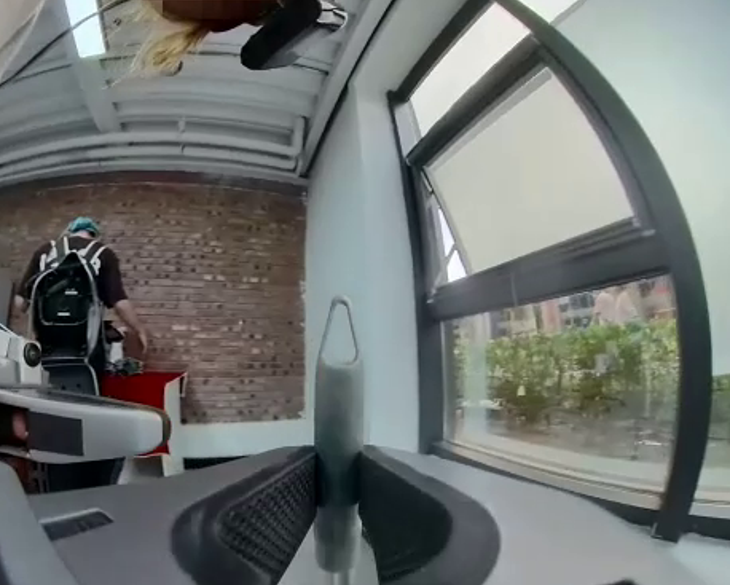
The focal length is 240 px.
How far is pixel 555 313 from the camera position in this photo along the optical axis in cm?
69.3

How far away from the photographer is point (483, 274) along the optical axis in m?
0.840

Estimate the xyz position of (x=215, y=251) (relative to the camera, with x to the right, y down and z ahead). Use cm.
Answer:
(-125.1, -37.8, 180.8)

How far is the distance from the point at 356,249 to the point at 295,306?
106.6 cm

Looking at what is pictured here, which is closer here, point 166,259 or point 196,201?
point 166,259

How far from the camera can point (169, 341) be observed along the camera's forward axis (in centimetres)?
145.8

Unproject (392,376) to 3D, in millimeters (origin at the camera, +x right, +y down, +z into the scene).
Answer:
(123, 357, 980)

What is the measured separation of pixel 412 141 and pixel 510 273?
109.8cm

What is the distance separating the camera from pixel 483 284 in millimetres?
843

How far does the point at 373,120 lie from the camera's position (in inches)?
53.52

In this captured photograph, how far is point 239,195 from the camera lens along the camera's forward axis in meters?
2.036

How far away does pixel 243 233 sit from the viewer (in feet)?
6.441

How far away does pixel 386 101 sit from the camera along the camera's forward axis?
1.498m

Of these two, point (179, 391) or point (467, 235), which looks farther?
point (179, 391)

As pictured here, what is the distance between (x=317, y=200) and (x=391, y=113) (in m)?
0.865

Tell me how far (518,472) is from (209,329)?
6.733 ft

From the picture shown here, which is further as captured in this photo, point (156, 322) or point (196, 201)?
point (196, 201)
